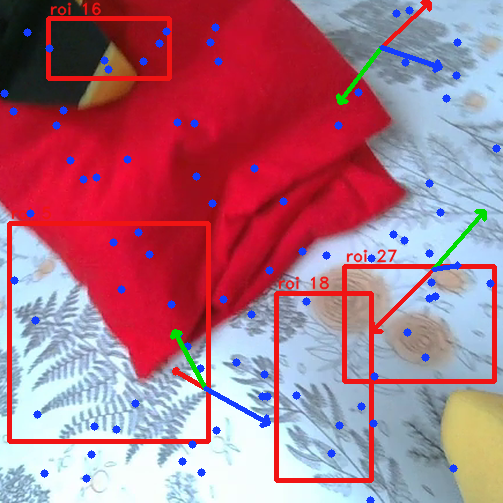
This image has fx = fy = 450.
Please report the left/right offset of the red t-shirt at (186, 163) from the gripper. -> 1.3 centimeters to the left
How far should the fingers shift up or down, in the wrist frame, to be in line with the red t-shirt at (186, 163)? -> 1.0 centimeters up
